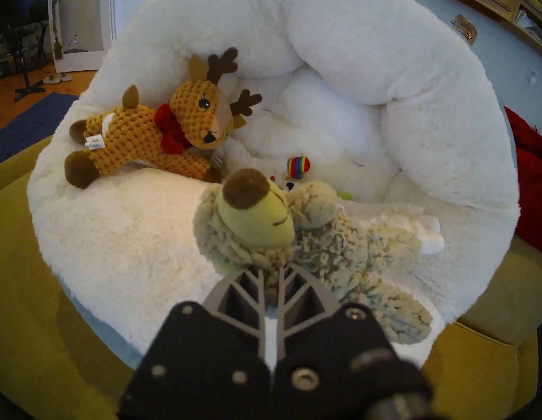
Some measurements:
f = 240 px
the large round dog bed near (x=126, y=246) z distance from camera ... 16.7 cm.
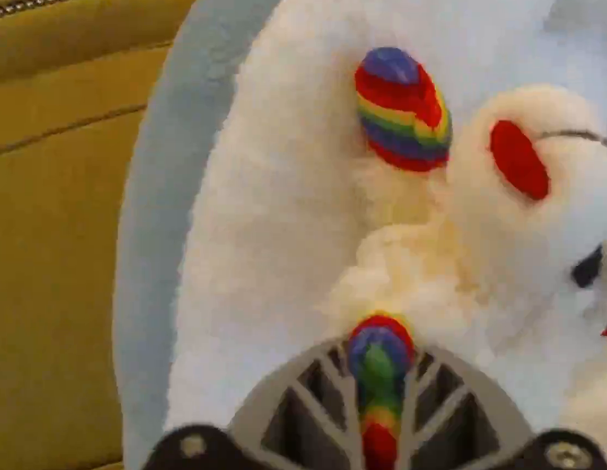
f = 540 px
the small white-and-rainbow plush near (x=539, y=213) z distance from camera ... 11.8 cm.
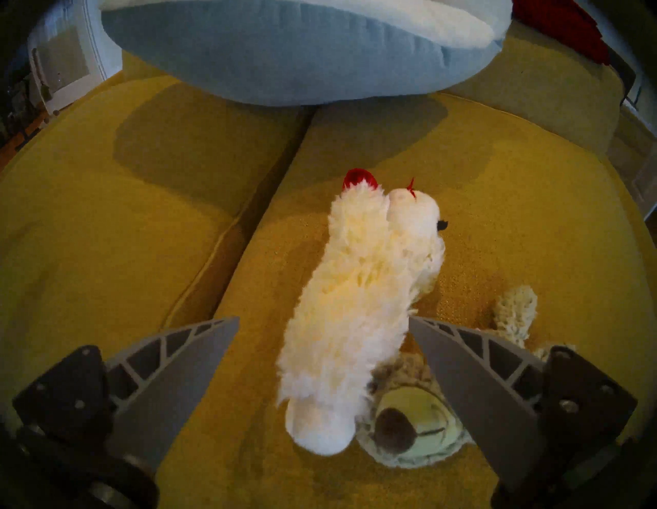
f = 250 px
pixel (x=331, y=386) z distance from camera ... 9.0 cm.
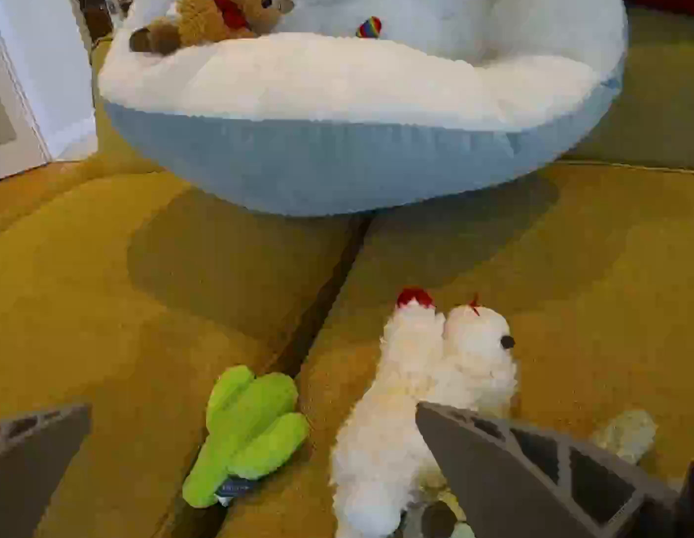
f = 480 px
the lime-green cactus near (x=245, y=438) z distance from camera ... 30.2 cm.
